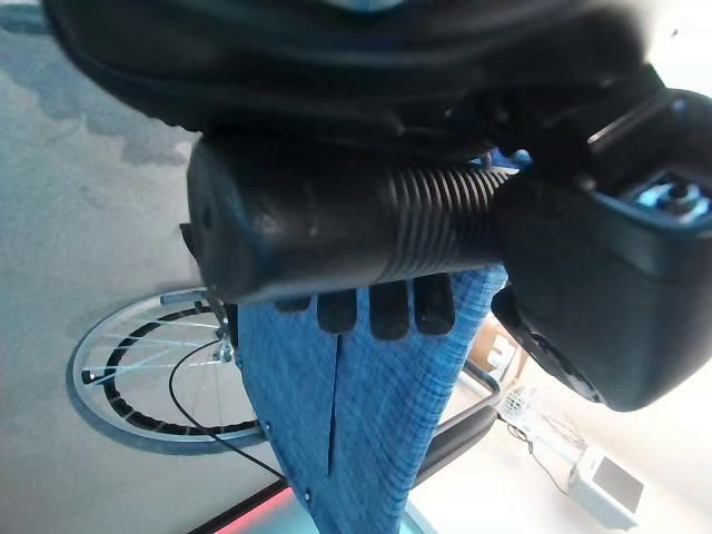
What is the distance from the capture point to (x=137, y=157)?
69.3cm

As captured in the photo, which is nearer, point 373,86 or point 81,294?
point 373,86

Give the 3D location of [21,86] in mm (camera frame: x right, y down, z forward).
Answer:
(-576, -312, 548)

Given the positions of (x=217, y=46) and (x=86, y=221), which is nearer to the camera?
(x=217, y=46)

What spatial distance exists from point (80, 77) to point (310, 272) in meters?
0.81

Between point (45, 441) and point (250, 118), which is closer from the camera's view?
point (250, 118)

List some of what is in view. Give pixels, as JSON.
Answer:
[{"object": "black rubber push handle", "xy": [334, 233]}]

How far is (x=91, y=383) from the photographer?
60.2 centimetres

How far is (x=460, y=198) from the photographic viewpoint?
0.07 m

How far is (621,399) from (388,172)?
6.2 cm

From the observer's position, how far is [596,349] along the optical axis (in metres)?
0.06

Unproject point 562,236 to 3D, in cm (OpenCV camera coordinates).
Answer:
(3.5, -0.7, 6.1)

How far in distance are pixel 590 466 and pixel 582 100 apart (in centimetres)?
189.1

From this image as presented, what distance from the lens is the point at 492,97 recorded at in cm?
5.9

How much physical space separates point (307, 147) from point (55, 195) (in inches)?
32.58

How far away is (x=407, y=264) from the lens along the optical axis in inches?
2.91

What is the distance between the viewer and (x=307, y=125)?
0.197 feet

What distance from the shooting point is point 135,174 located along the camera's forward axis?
70.3cm
